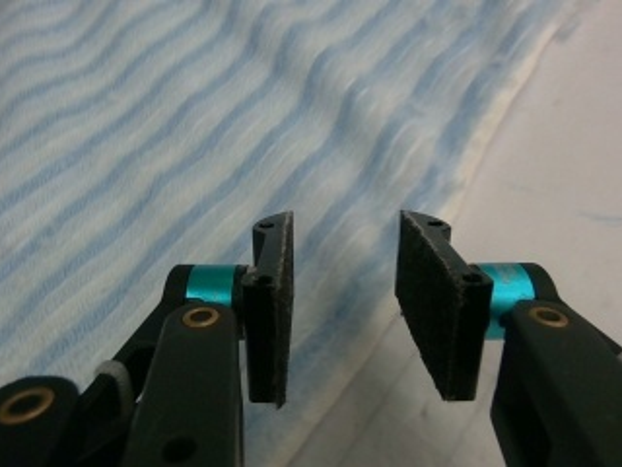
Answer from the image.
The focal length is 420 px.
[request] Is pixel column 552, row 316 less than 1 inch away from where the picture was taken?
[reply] no
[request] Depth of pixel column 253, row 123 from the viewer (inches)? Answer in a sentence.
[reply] The range from the camera to pixel column 253, row 123 is 6.2 inches.
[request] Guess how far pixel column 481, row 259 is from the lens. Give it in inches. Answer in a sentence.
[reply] Measured from the camera, pixel column 481, row 259 is 5.0 inches away.
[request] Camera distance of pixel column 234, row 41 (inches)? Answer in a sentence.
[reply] Pixel column 234, row 41 lies at roughly 7.3 inches from the camera.
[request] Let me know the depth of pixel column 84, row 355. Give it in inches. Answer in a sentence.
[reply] The camera is separated from pixel column 84, row 355 by 4.7 inches.
